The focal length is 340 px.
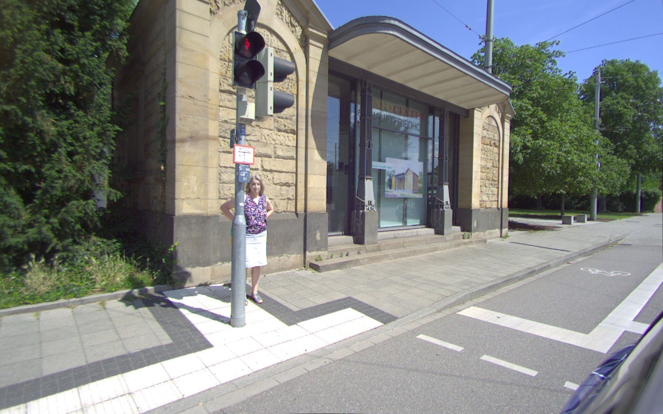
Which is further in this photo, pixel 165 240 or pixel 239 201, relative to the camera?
pixel 165 240

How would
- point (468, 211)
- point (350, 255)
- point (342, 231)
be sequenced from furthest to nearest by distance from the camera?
point (468, 211)
point (342, 231)
point (350, 255)

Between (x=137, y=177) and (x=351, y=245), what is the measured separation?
4345 mm

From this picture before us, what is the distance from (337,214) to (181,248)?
4.69 meters

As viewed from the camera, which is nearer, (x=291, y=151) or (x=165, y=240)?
(x=165, y=240)

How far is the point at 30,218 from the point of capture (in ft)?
15.8

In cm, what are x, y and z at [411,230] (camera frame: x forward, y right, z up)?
(922, 227, -72)

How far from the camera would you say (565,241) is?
11.8 metres

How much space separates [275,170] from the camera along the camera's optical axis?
20.0 ft

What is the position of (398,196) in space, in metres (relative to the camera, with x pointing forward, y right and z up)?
(9.60, 2.00, 0.17)

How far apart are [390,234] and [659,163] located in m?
36.5

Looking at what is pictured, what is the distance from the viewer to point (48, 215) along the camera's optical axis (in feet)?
16.2

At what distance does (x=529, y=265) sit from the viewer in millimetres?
7489

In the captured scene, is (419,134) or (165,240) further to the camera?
(419,134)

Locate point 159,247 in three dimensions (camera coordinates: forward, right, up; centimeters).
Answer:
(509, -250, -64)

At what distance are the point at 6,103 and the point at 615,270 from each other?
11.3 m

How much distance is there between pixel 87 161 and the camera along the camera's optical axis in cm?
497

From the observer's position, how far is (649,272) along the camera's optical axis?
7.37 m

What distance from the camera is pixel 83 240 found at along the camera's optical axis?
5500 millimetres

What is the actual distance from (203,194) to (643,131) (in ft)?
130

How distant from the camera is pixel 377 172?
8.94 metres

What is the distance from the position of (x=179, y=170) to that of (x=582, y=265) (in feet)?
29.5

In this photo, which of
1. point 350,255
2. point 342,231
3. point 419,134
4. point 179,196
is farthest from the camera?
point 419,134
